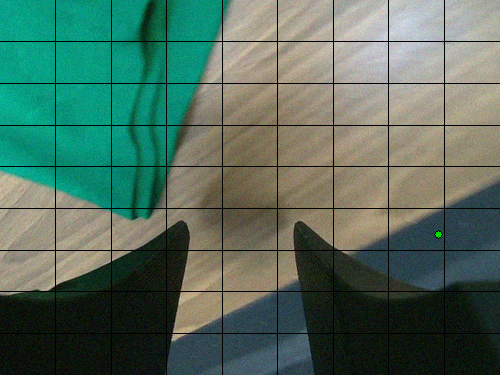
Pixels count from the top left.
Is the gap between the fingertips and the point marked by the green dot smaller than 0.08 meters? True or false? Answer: false
